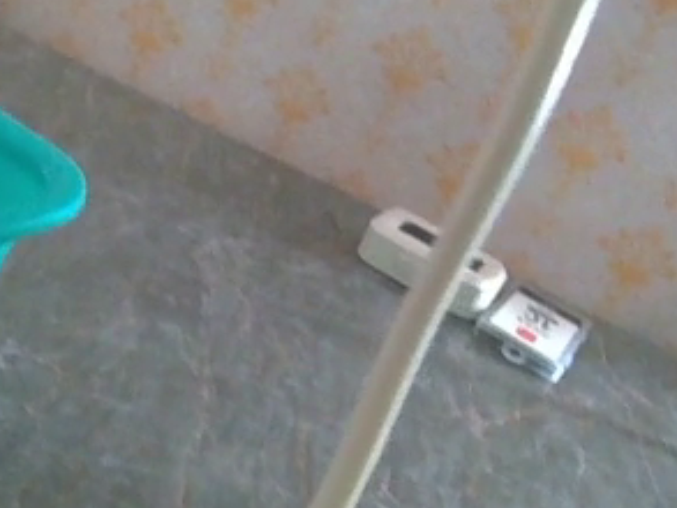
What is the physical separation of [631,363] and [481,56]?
241mm

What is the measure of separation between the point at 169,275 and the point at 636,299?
0.38 m

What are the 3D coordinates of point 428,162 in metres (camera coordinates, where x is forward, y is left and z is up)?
(0.721, -0.068, 0.071)

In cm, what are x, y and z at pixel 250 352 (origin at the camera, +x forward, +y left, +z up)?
(45.1, 4.4, -4.9)

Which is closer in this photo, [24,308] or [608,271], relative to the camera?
[24,308]

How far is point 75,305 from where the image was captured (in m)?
0.42

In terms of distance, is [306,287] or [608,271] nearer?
[306,287]

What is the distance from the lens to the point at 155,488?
34.5 cm

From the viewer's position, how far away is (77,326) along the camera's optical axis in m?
0.41

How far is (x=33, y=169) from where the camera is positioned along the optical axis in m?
0.31

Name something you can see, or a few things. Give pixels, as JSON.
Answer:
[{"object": "white cable", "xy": [479, 208]}]

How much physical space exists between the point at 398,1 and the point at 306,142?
0.13 metres

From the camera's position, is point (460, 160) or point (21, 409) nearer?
point (21, 409)

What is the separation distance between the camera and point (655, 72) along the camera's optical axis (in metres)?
0.66

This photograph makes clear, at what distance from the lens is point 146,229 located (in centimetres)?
51.6

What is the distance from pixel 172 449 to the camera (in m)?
0.37

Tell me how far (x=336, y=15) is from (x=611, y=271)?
0.28 m

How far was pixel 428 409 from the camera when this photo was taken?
47.3 cm
